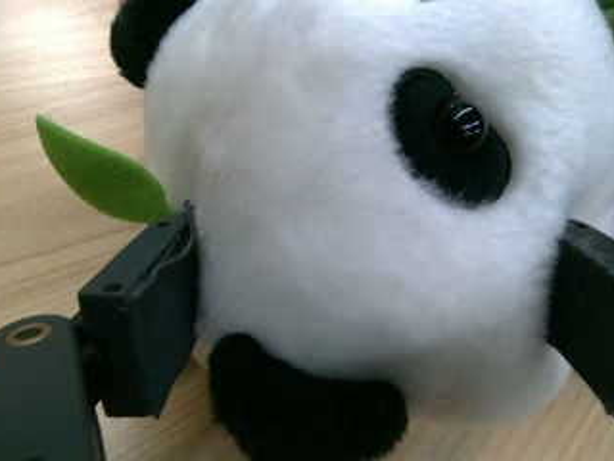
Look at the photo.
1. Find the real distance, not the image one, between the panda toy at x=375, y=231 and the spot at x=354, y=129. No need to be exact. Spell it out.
two centimetres
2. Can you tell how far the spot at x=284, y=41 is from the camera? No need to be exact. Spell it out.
seven centimetres
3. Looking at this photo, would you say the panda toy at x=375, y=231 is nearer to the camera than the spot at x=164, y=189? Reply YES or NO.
YES
